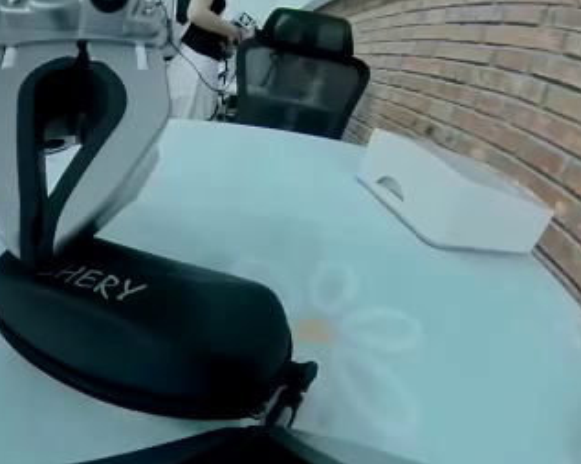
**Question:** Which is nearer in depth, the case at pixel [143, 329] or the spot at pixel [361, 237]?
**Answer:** Going with the case at pixel [143, 329].

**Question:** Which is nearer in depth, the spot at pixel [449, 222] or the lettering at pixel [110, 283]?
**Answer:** Going with the lettering at pixel [110, 283].

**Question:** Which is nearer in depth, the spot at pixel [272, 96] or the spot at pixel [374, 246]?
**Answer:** Going with the spot at pixel [374, 246].

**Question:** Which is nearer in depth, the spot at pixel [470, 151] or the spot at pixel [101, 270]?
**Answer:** Going with the spot at pixel [101, 270].

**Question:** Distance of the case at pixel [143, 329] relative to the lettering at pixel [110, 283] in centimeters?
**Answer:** Around 2.6 cm, point to point.

